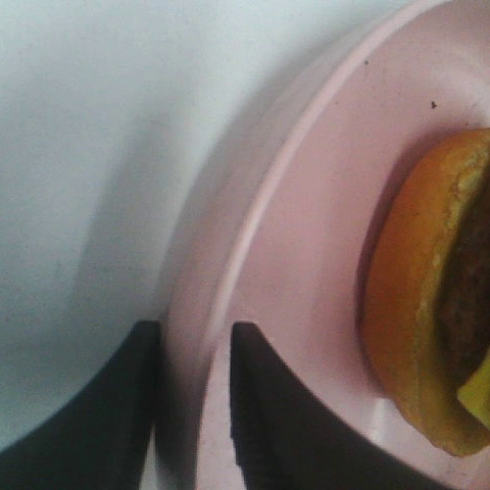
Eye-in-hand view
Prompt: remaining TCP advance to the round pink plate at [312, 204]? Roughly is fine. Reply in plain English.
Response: Estimated 0.03m.

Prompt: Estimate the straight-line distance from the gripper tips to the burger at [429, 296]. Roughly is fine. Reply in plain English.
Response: 0.06m from the fingertips.

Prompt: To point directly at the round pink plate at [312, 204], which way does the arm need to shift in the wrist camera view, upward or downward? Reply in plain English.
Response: Up, toward the round pink plate at [312, 204].

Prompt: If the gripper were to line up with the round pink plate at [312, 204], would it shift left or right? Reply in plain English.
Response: The answer is right.

